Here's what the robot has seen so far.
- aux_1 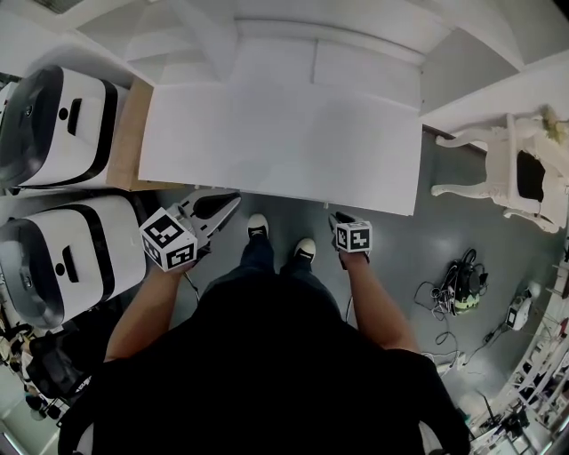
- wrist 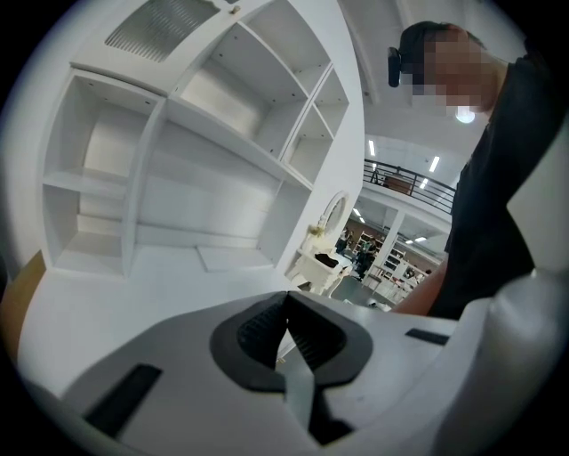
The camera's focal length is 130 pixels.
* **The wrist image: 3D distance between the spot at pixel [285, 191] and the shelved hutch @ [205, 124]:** 559 mm
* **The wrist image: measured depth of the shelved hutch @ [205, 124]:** 296 mm
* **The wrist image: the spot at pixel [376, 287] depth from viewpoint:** 3074 mm
